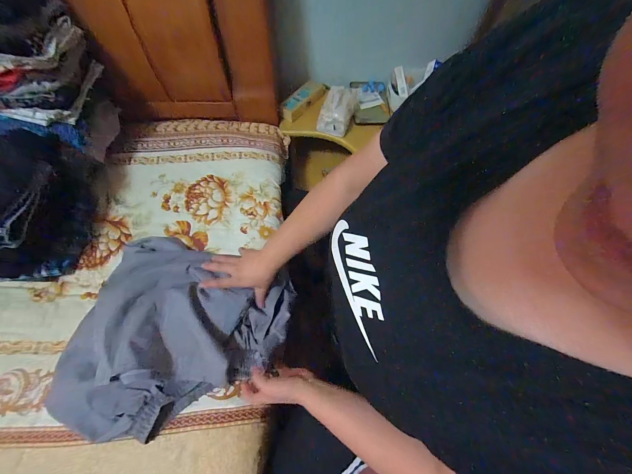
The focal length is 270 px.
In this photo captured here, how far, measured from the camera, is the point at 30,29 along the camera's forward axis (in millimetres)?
546

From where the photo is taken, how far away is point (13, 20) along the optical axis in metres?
0.529

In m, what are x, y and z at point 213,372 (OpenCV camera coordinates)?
(-0.186, 0.244, 0.488)

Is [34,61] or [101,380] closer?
[101,380]

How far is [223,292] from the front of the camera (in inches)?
20.70

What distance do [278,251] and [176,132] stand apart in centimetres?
53.5

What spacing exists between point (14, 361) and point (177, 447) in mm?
356

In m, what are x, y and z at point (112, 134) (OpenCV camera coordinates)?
(-0.526, -0.266, 0.700)

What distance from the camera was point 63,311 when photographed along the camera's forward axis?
548 mm

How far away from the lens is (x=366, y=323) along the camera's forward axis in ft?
0.905

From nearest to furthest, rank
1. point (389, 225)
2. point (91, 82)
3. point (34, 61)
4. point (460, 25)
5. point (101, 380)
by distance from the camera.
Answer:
point (389, 225), point (101, 380), point (34, 61), point (91, 82), point (460, 25)

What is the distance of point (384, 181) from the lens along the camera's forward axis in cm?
28.8

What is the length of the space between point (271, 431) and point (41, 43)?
2.910 ft

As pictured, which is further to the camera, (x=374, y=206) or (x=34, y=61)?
(x=34, y=61)

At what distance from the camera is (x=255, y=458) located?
18.24 inches

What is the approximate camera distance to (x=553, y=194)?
6.93 inches

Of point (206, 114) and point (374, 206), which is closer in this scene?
point (374, 206)

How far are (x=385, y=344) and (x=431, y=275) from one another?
3.16 inches

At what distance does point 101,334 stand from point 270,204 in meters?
0.418

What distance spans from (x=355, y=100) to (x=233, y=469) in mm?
903

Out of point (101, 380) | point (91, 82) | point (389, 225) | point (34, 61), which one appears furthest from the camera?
point (91, 82)

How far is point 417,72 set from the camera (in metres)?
0.868

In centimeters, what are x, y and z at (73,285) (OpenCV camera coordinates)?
(-52.6, 10.5, 58.8)
